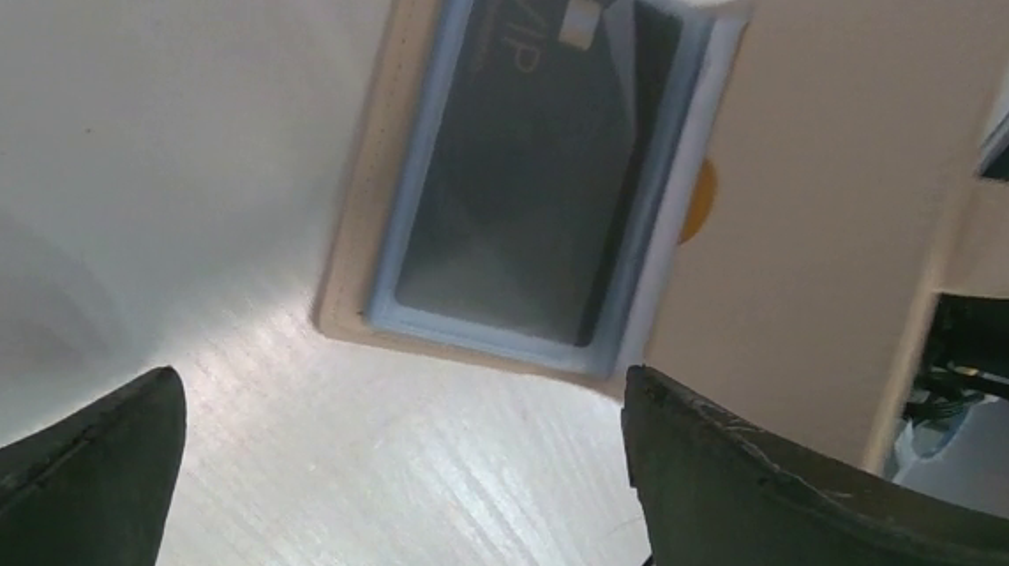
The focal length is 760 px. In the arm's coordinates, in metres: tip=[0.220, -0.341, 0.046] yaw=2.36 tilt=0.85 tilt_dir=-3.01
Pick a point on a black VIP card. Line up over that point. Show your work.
Black VIP card: pixel (538, 170)
Where the gripper would land: (311, 335)
Offset right in the image ≈ 0.062 m
Offset up in the image ≈ 0.036 m
Image right, in the arm's axes = (cos(yaw), sin(yaw)) = (cos(2.36), sin(2.36)) = (-0.710, 0.704)
Image up, in the arm's axes = (-sin(yaw), cos(yaw)) = (-0.704, -0.710)
Move = offset right × image right + offset up × image up = 0.062 × (-0.710, 0.704) + 0.036 × (-0.704, -0.710) = (-0.069, 0.018) m
New position = tip + move = (0.220, -0.341) + (-0.069, 0.018) = (0.151, -0.323) m
Length of the move = √((-0.069)² + 0.018²) = 0.071 m
Lined up already (within 0.02 m)? 0.071 ≥ 0.02, so no
